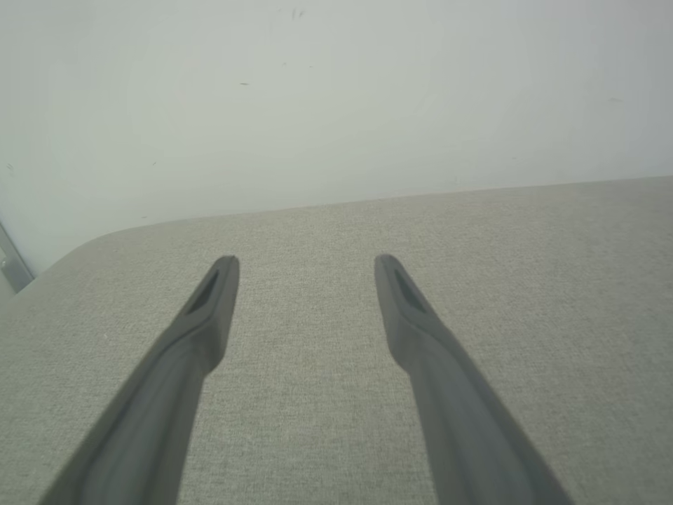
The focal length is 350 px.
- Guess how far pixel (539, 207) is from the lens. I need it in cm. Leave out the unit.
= 40.9
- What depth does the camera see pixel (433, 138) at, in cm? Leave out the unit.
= 63.6
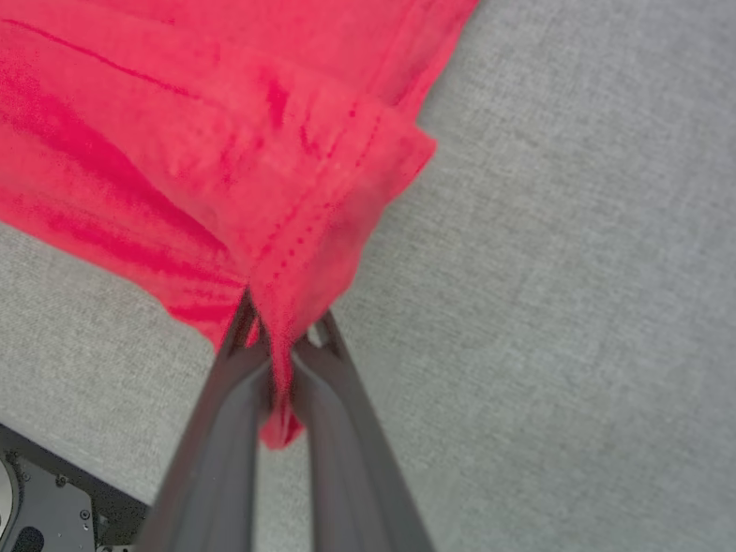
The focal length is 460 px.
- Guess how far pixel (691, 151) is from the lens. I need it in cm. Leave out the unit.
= 15.9
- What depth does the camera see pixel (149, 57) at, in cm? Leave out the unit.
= 12.3
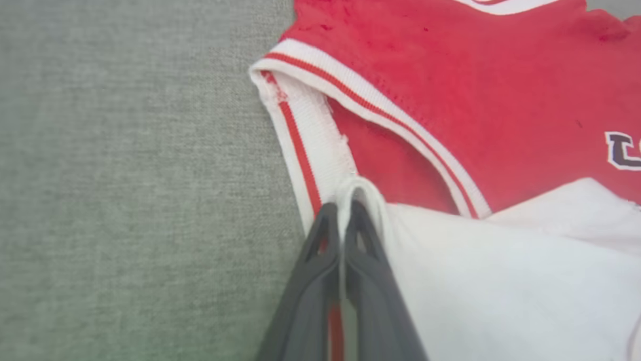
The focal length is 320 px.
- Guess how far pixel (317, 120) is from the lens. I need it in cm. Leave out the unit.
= 12.2
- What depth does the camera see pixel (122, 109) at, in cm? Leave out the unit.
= 11.5
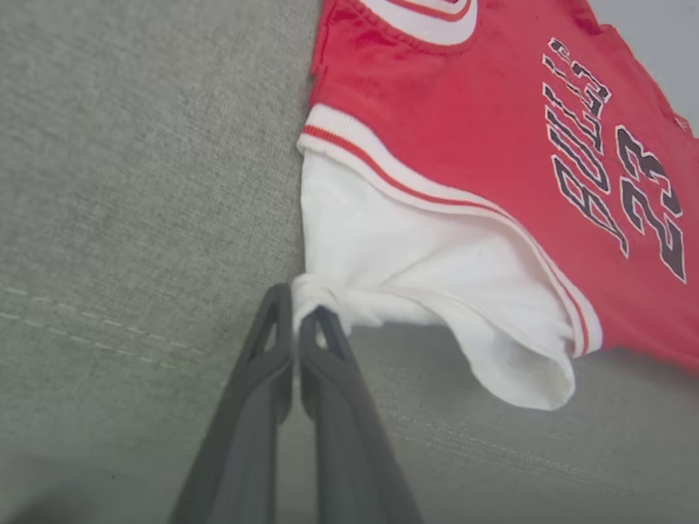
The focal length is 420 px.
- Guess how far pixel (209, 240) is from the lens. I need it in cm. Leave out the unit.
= 12.9
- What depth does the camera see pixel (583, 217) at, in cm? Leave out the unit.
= 24.3
